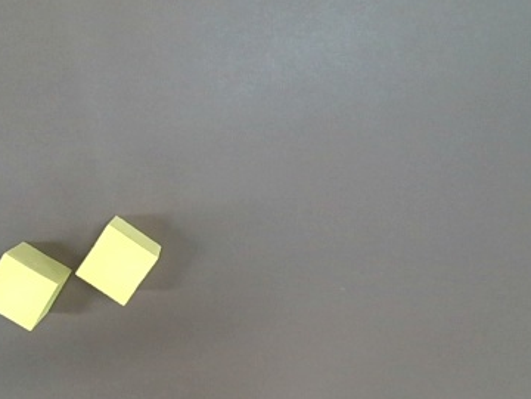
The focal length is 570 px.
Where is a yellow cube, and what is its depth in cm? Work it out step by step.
Position in the image: (27, 281)
Edges: (6, 316), (43, 252)
Span in pixels = √((43 − 6)² + (316 − 252)²) = 74 px
Real span ≈ 7.8 cm
Distance from the camera = focal length × real span / span in pixels = 570 × 7.8 / 74 = 60.1 cm
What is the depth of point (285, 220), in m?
0.63
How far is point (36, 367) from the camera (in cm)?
66.6
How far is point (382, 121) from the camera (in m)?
0.60
